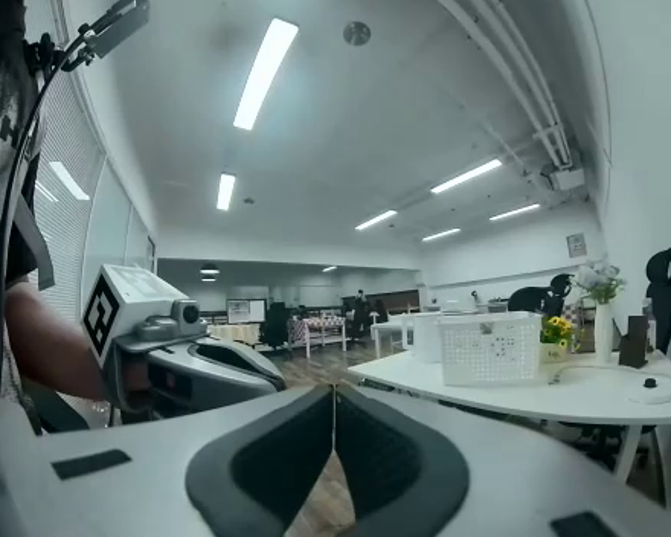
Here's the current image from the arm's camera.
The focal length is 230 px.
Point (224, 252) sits 4931 mm from the camera.
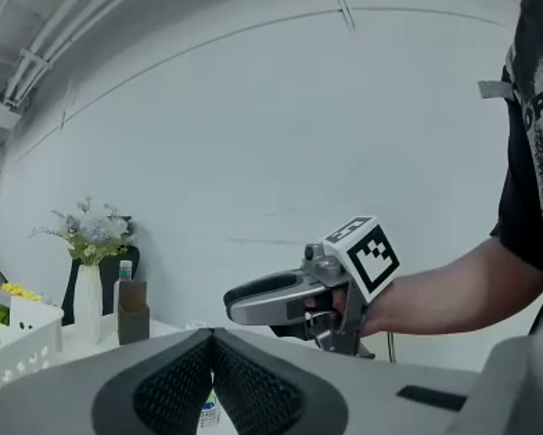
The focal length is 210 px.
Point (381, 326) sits 235 mm from the camera.
